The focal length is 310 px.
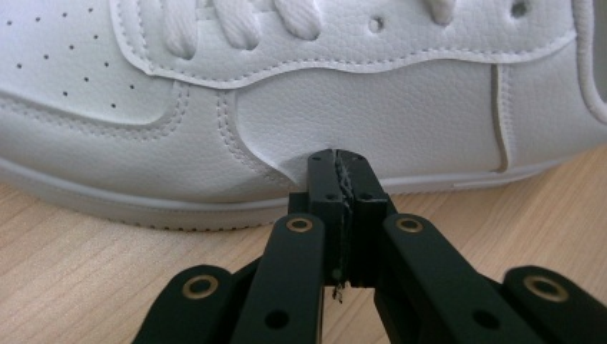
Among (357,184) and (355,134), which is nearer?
(357,184)

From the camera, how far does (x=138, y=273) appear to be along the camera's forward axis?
121 mm

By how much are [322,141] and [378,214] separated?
0.037 metres

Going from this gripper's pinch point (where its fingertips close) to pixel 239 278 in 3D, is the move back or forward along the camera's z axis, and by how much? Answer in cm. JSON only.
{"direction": "back", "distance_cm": 4.6}

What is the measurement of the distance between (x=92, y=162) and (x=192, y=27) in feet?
0.194

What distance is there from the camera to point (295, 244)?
66 mm

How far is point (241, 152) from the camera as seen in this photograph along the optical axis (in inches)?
4.59

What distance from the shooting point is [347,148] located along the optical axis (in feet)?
0.368

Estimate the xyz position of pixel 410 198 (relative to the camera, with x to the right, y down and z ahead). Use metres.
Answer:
(0.054, 0.013, 0.158)

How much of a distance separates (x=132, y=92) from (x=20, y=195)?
0.214 feet

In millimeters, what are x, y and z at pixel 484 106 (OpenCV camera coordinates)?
(72, -26, 123)

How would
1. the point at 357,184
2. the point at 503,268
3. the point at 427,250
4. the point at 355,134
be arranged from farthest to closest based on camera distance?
the point at 503,268 > the point at 355,134 > the point at 357,184 > the point at 427,250

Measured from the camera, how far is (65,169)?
11.1cm

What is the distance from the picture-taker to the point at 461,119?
12.5 centimetres

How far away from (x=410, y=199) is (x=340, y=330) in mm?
71

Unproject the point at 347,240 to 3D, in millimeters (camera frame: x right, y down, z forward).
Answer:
(12, 18, 84)

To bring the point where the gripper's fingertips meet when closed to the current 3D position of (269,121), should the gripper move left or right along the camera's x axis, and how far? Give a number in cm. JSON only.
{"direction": "left", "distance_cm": 2.2}

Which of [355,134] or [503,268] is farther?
[503,268]

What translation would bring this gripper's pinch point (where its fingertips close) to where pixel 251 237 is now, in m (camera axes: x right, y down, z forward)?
(-0.032, 0.026, 0.023)

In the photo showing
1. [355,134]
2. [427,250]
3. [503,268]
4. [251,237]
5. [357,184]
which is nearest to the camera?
[427,250]

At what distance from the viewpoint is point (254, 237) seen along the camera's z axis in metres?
0.134

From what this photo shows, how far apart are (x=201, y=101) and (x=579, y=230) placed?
21.2 centimetres

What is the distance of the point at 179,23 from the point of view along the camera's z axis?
99 millimetres

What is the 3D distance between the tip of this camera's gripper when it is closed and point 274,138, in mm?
25

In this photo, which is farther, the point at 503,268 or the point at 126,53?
the point at 503,268

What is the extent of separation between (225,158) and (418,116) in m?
0.076

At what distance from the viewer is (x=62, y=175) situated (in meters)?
0.113
